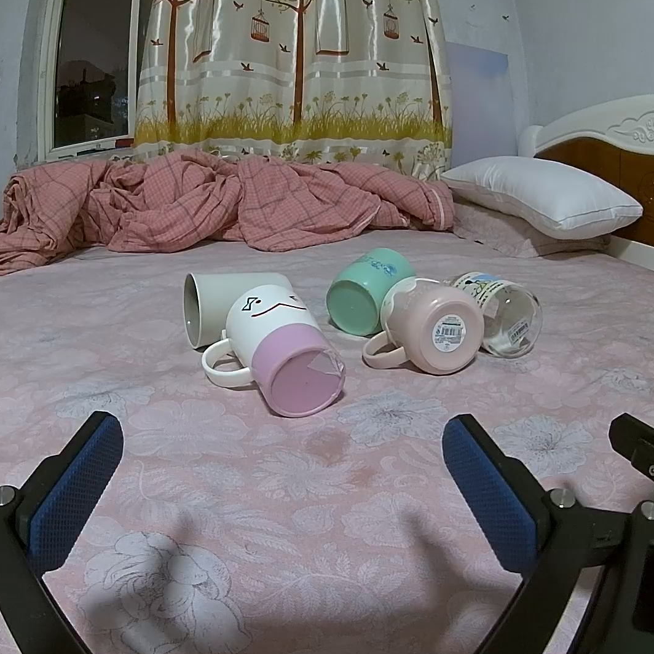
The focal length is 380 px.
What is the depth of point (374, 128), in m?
1.206
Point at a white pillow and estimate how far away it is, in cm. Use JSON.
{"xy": [540, 193], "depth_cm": 75.8}
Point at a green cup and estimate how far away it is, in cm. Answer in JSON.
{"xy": [365, 294], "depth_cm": 40.5}
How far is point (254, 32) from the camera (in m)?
1.123
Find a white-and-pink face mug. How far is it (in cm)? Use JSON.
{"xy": [276, 350], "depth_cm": 26.9}
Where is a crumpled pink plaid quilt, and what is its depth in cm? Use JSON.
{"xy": [208, 208], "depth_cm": 99.9}
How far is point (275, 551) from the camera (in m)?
0.149
